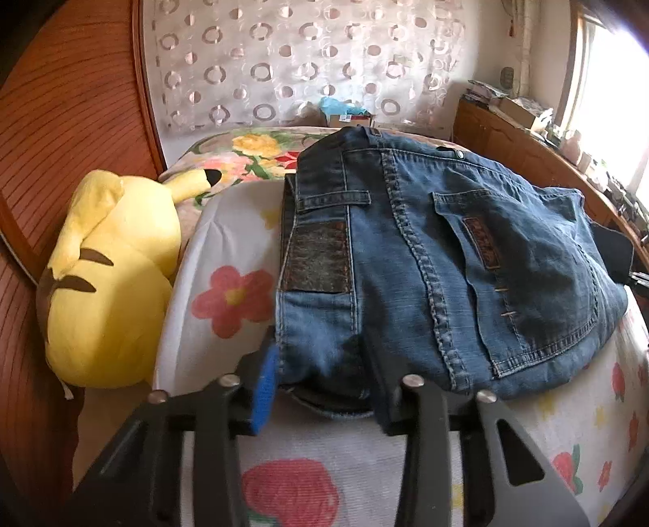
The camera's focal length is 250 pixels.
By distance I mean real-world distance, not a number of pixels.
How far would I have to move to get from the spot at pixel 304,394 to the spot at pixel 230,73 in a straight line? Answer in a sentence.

The real-world distance between the spot at pixel 304,394 and the spot at pixel 230,73 is approximately 186.5 centimeters.

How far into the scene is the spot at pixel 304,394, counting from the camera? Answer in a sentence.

Along the camera's viewing axis, the spot at pixel 304,394 is 10.8 centimeters out.

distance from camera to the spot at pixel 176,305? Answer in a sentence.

The distance between the camera and the spot at pixel 176,305 comes out to 14.3 centimeters.

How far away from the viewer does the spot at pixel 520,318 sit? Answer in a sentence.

The camera is separated from the spot at pixel 520,318 by 12.0 centimeters.

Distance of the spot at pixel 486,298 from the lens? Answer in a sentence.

The camera sees the spot at pixel 486,298 at a depth of 13.8 centimeters.

